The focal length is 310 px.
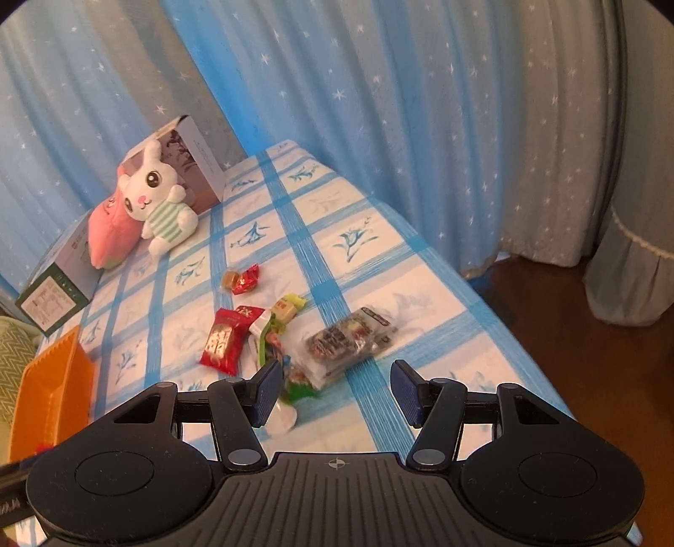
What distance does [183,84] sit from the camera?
541 millimetres

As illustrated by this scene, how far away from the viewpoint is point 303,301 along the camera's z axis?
1.057ft

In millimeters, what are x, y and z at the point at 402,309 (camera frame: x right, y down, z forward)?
(61, 16, 282)

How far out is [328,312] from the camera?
31.0 centimetres

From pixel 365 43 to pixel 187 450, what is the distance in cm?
74.0

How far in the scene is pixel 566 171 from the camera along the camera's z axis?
2.550ft

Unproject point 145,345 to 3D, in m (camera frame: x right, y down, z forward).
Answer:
(-0.261, 0.074, 0.373)

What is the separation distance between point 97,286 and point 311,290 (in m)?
0.564

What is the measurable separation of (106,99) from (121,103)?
0.169 ft

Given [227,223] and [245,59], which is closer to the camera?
[227,223]

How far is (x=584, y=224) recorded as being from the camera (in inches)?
34.36

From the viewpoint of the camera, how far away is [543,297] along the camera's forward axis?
103.8cm

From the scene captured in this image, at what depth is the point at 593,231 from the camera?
905 mm

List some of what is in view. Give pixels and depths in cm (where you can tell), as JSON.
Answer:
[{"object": "long crinkly wrapper", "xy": [274, 337], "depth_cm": 29.5}, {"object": "clear packet", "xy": [352, 339]}, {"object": "big red packet", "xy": [223, 341], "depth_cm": 29.3}]

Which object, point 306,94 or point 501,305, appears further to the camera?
point 501,305

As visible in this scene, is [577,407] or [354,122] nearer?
[354,122]

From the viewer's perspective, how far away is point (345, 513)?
43 millimetres

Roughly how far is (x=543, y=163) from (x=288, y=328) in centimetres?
99.2
